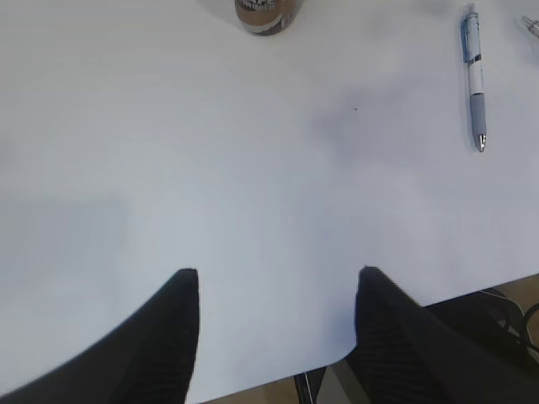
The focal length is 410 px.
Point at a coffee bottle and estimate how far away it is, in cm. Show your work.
Location: (264, 17)
Edges: (238, 17), (292, 17)
Apparent span = 292 − 238 = 54 px
True span ≈ 5.1 cm
Depth = focal length × true span ÷ apparent span = 410 × 5.1 ÷ 54 = 38.7 cm
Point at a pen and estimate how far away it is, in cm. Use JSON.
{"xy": [470, 24], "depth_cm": 40.5}
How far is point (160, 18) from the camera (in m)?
0.413
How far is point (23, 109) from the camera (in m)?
0.397
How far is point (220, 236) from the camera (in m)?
0.381
